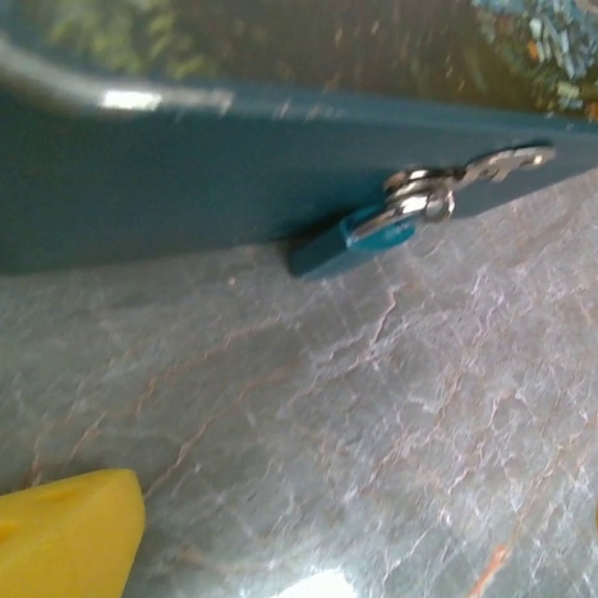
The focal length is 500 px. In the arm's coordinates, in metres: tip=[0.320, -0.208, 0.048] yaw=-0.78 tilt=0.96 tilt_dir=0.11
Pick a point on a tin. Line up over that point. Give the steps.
Tin: at (153, 168)
Where the gripper would land: (268, 480)
Gap right in the picture ≈ -0.049 m
Gap up in the picture ≈ 0.043 m
Picture right, in the arm's axes = (cos(yaw), sin(yaw)) = (cos(-0.78), sin(-0.78)) = (0.711, -0.703)
Picture up, in the arm's axes = (-sin(yaw), cos(yaw)) = (0.703, 0.711)
Move = gap right * picture right + gap up * picture up = -0.049 * (0.711, -0.703) + 0.043 * (0.703, 0.711) = (-0.005, 0.065) m
Target = tip + move = (0.320, -0.208) + (-0.005, 0.065) = (0.315, -0.143) m
Length of the move = sqrt((-0.005)^2 + 0.065^2) = 0.065 m
Lined up before moving (within 0.02 m)? 0.065 >= 0.02, so no
